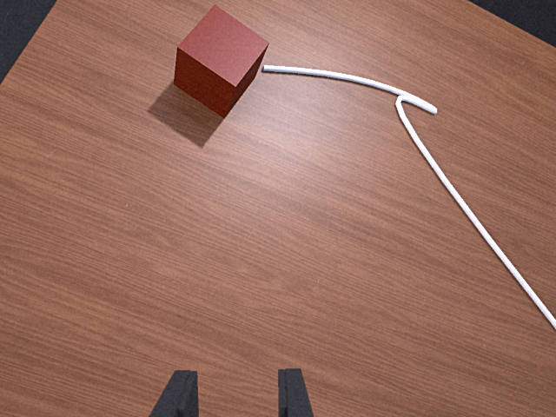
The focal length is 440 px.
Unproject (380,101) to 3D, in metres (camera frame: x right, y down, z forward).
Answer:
(0.108, -0.113, 0.462)

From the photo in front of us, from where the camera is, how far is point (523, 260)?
45.6cm

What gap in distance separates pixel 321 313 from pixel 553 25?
774mm

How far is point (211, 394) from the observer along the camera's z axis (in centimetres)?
33.7

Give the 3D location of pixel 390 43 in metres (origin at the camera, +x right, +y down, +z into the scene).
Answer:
(0.126, -0.184, 0.488)

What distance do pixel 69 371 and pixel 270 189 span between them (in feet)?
0.70

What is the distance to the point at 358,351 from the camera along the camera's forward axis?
0.38 m

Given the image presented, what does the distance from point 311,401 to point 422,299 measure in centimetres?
14.1

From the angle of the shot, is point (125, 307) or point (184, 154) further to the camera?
point (184, 154)

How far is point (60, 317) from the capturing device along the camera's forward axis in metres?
0.32

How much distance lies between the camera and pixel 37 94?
364mm

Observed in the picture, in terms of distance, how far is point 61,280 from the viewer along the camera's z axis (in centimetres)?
33.1

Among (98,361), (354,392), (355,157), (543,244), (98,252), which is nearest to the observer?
(98,361)

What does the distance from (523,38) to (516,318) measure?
0.35 meters

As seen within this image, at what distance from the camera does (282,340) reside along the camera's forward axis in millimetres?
364

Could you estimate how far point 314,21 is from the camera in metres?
0.47

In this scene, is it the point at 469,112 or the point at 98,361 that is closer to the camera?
the point at 98,361

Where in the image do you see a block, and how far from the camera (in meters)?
[218, 61], 0.356 meters
